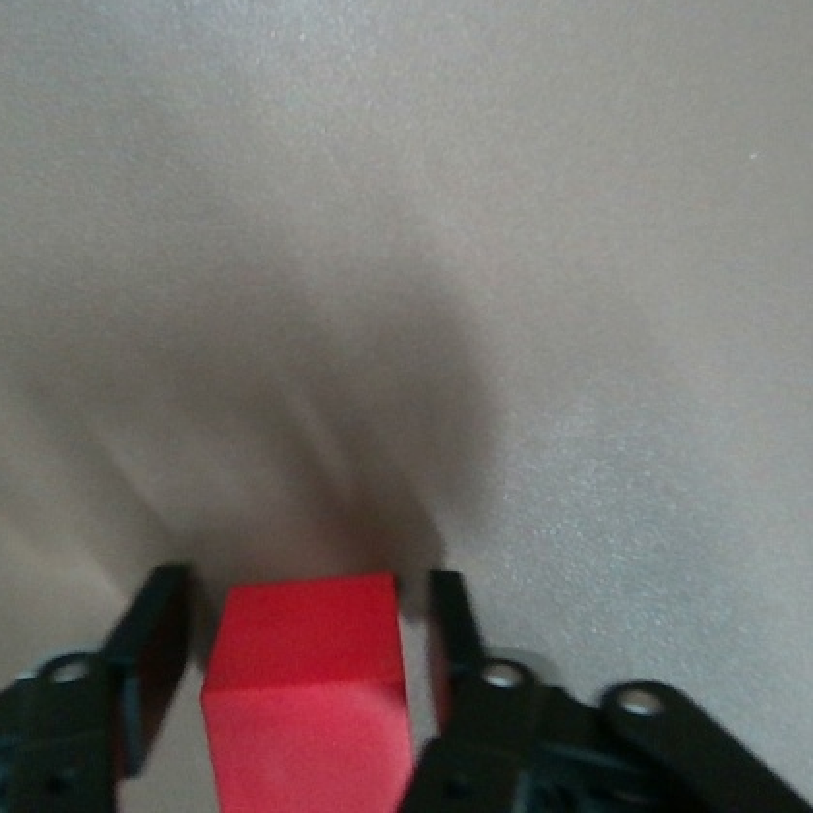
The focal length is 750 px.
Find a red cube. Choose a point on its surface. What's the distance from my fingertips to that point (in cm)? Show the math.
Where the fingertips would meet: at (307, 640), depth ≈ 16.4 cm
Red cube: at (306, 690), depth ≈ 12.2 cm
Forward = object depth - fingertip depth = 12.2 - 16.4 = -4.2 cm
Right of the fingertips ≈ 0.3 cm
Down from the fingertips ≈ -0.8 cm
Total distance = √(forward² + right² + down²) = √((-4.2)² + 0.3² + (-0.8)²) = 4.3 cm
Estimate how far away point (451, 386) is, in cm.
15.0
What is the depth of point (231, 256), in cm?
14.4
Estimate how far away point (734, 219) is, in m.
0.143
